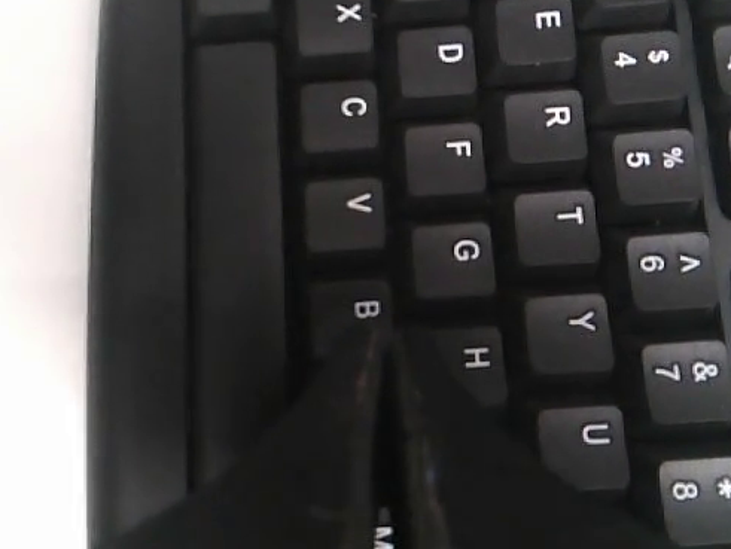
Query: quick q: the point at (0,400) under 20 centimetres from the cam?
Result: yes
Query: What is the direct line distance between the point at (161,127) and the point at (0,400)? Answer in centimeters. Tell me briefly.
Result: Best guess: 6.4 centimetres.
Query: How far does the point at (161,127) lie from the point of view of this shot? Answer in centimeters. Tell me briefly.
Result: Estimated at 14.1 centimetres.
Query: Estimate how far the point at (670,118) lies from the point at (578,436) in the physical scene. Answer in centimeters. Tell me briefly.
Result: I'd say 6.1 centimetres.
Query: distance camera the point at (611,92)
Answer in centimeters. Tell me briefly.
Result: It's about 13.3 centimetres away.
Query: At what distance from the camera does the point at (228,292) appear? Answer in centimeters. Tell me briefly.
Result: 13.5 centimetres from the camera.
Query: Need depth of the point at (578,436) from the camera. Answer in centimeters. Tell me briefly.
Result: Its depth is about 12.8 centimetres.
